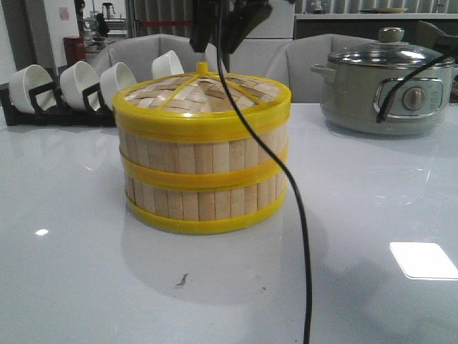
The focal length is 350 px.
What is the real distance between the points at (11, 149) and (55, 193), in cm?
23.6
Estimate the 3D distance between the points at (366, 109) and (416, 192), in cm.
22.4
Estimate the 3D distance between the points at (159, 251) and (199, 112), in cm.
15.3
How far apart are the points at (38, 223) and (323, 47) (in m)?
0.979
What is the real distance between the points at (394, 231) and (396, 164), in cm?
21.4
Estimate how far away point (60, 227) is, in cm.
42.2
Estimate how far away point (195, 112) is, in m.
0.362
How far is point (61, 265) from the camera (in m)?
0.357
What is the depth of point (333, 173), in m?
0.555
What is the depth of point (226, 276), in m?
0.344
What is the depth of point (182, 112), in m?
0.361
